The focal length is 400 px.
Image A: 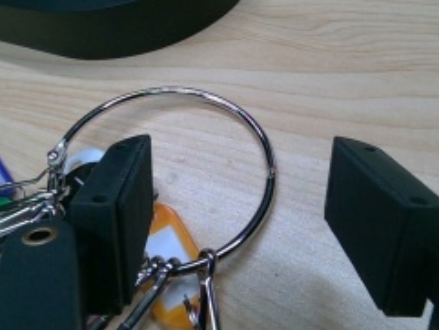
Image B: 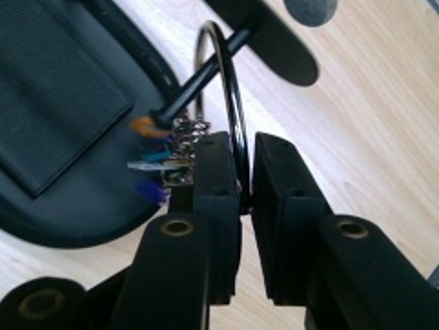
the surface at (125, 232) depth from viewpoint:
11.3 inches
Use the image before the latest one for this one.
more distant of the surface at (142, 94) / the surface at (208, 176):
the surface at (142, 94)
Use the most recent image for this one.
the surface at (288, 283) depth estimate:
3.3 inches
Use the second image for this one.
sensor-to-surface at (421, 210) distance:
14.3 inches
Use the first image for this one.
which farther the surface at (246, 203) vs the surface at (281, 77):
the surface at (281, 77)
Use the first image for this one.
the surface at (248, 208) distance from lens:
5.6 inches
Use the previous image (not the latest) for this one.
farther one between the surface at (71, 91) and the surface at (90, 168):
the surface at (71, 91)
